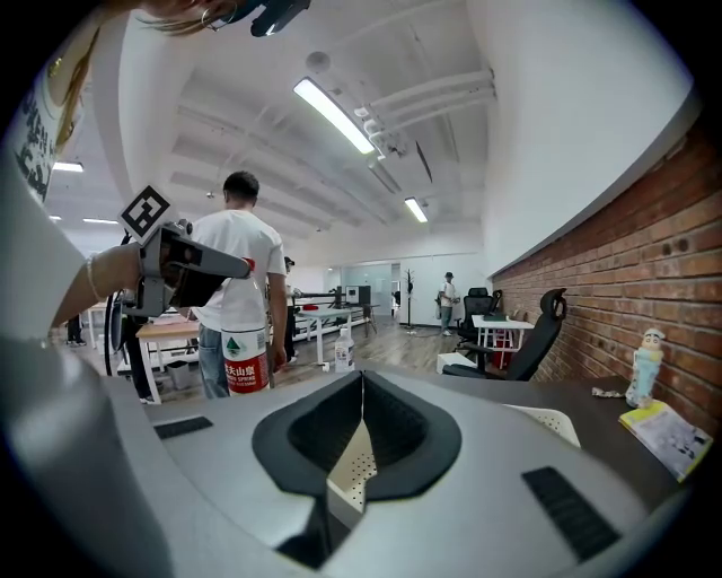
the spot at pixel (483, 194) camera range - 295 centimeters.
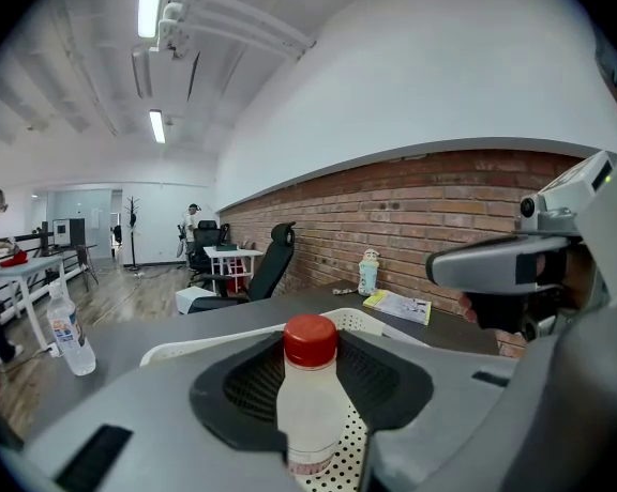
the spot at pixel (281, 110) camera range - 129 centimeters.
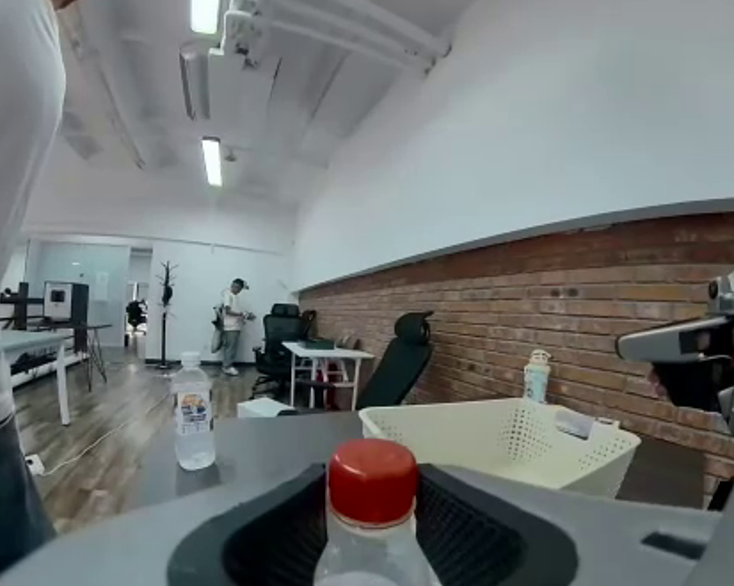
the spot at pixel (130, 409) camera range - 193 centimeters.
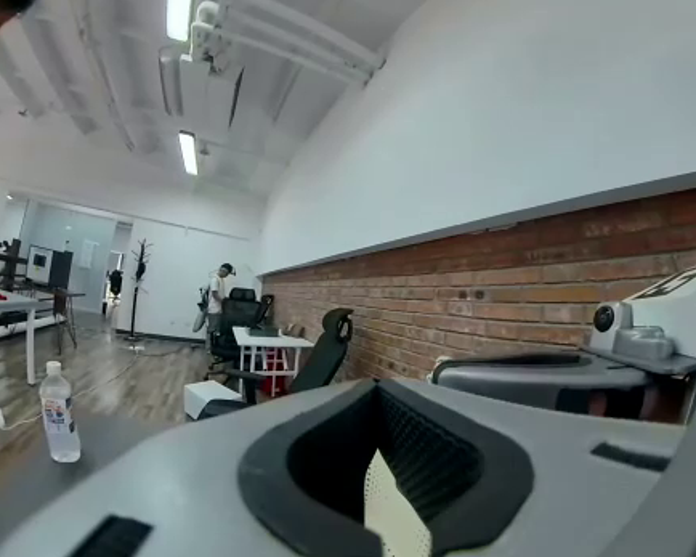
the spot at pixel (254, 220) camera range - 477 centimeters.
